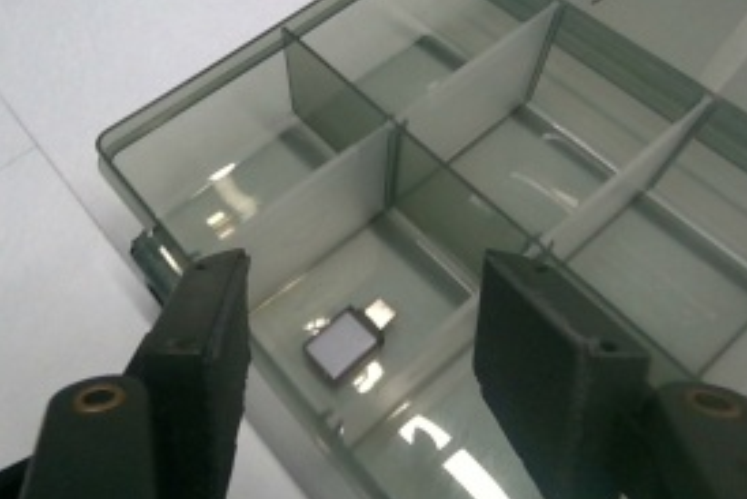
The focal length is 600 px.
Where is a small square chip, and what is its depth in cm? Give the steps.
Pixel: (342, 347)
Endpoints: (336, 318), (372, 359)
Apparent span = √((372 − 336)² + (359 − 318)²) = 55 px
Physical span ≈ 1.5 cm
Distance from the camera = focal length × physical span ÷ apparent span = 600 × 1.5 ÷ 55 = 16.4 cm
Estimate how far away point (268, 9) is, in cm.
23.4
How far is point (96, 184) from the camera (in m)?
0.204
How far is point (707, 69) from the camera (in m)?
0.205
